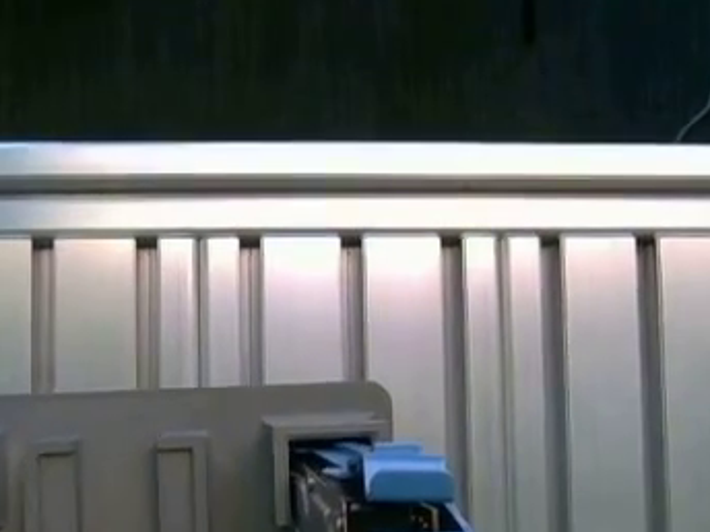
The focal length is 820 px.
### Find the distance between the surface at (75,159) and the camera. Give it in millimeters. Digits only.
314

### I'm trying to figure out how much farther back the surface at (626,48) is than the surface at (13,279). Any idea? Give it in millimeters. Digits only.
964

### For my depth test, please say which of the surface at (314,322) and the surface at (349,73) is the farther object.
surface at (349,73)

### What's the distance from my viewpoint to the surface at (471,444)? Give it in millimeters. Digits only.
317

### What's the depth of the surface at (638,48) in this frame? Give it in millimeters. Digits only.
1270

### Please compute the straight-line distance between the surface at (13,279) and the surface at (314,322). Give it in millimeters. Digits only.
116

